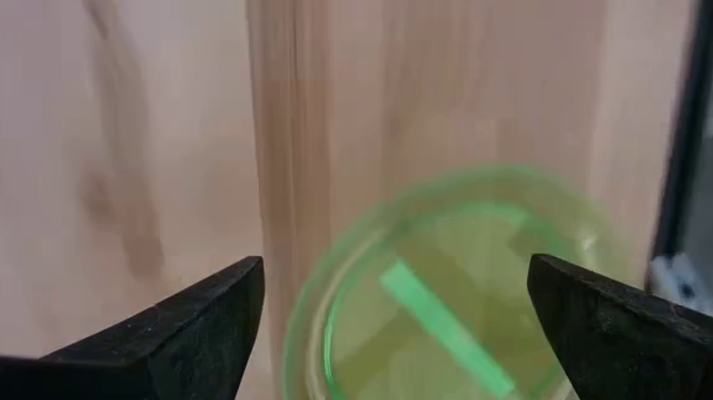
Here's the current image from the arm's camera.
What's the additional depth of pixel x=541, y=156 compared with pixel x=684, y=325 in cm? Roughly is fine. Just the number.
11

Compared with pixel x=464, y=58, is pixel x=160, y=12 farther from the camera? (yes/no)
no

Is pixel x=174, y=276 nearer than 7 cm to the camera or not? (yes/no)
no

Is pixel x=207, y=22 at less than 30 cm from the camera? (yes/no)
yes

Give the 3D distance separating pixel x=160, y=12 and pixel x=464, y=58. Give it in cm. Roughly is fine. Just the number.
11

How far away from the viewer does pixel x=489, y=28 sit in cm? Roughly is fine. Just the number.
15

